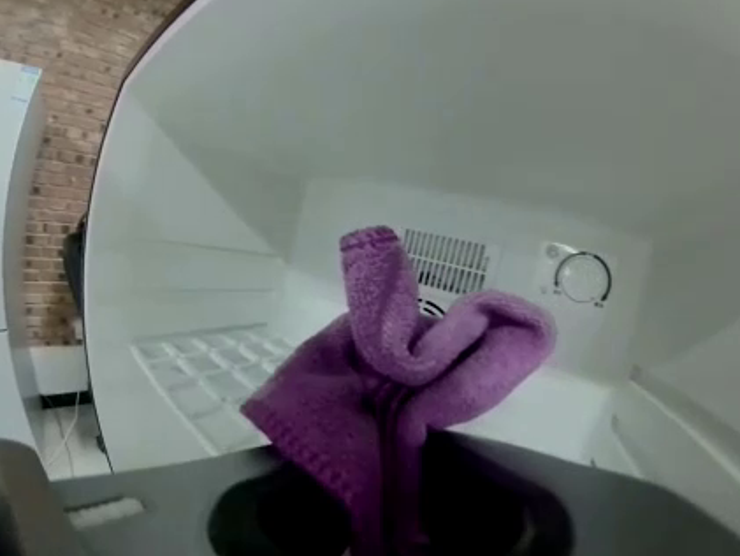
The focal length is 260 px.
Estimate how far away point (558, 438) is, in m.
0.172
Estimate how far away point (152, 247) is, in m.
0.163
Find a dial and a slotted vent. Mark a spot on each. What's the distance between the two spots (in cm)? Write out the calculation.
Dial: pixel (584, 277), depth ≈ 16.5 cm
Slotted vent: pixel (447, 264), depth ≈ 20.8 cm
Offset across the image ≈ 9.4 cm
Depth offset = 20.8 − 16.5 = 4.3 cm
Distance = √(offset across the image² + depth offset²) = √(9.4² + 4.3²) = 10.3 cm
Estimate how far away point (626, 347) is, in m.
0.152
